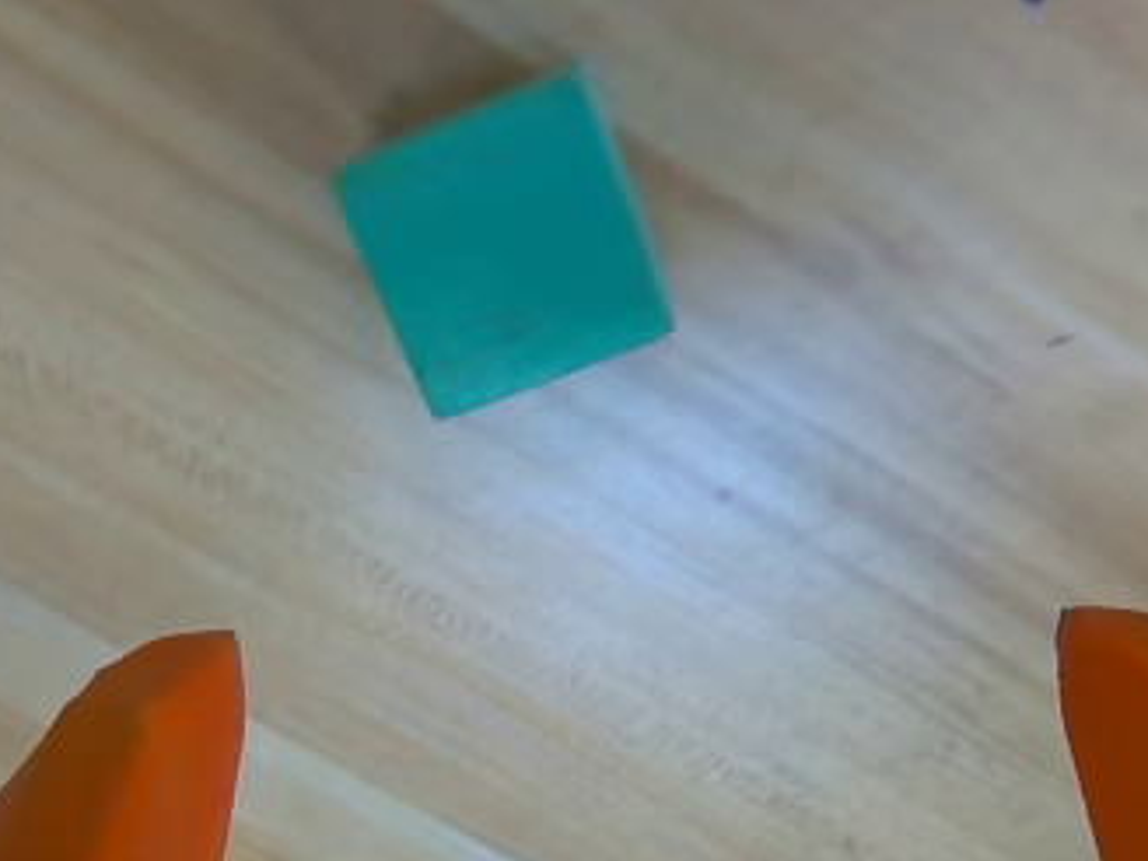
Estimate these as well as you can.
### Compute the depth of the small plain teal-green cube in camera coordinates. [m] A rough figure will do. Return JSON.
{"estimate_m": 0.20}

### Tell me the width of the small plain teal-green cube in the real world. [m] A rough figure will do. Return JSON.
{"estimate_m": 0.04}

